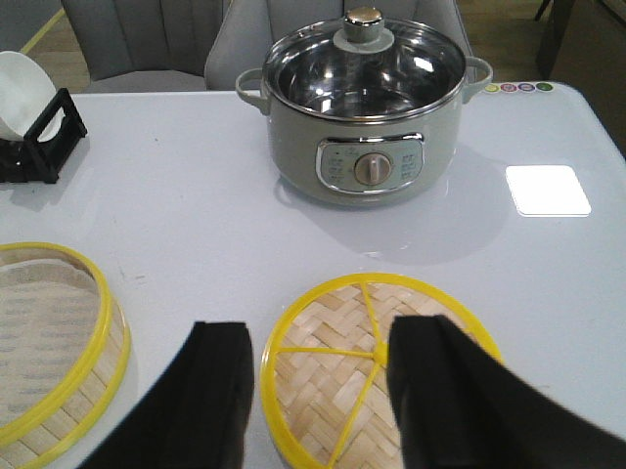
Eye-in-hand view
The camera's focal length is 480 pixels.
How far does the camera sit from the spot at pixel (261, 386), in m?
Somewhere near 0.435m.

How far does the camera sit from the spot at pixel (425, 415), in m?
Somewhere near 0.082m.

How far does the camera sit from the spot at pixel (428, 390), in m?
Somewhere near 0.087m.

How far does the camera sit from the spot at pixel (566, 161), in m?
Somewhere near 0.662m.

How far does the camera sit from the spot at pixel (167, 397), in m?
Somewhere near 0.084m.

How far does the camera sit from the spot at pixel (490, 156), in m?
Somewhere near 0.677m.

